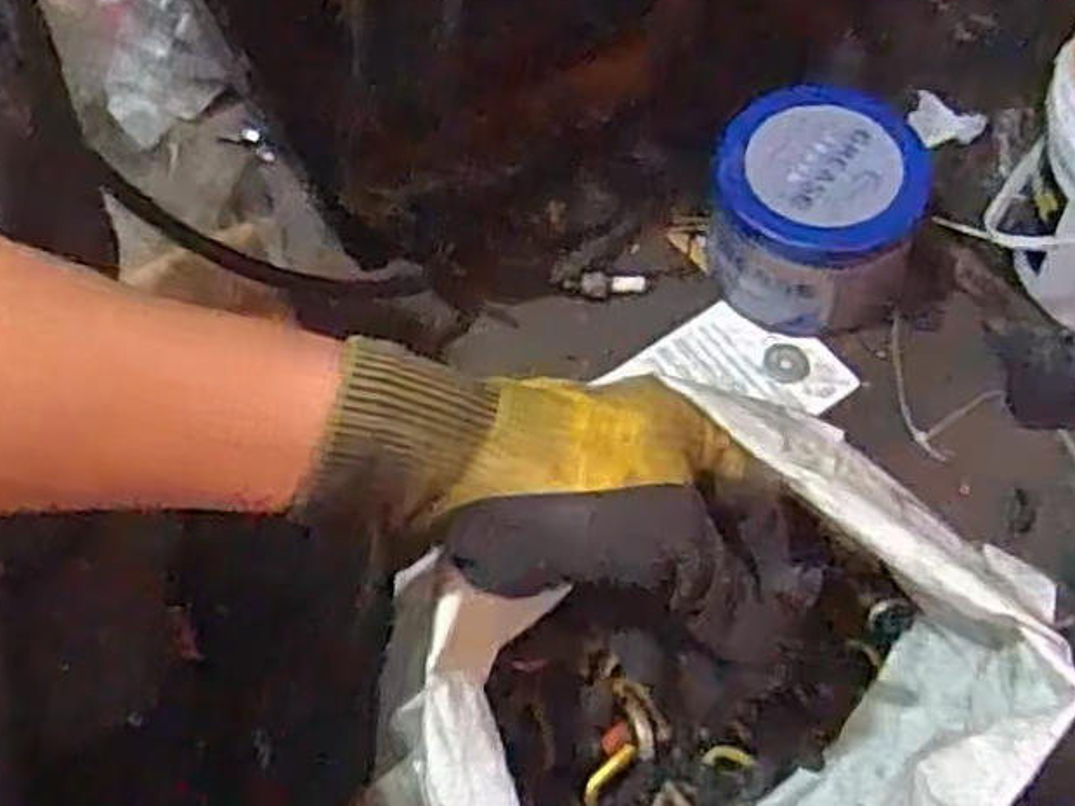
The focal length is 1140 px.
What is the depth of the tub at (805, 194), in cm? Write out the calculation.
Opposite edges: (818, 84), (818, 336)
Real size: about 15.8 cm
Size in the image = 336 - 84 = 252 px
Distance = focal length * real size / size in the image = 1140 * 15.8 / 252 = 71.5 cm
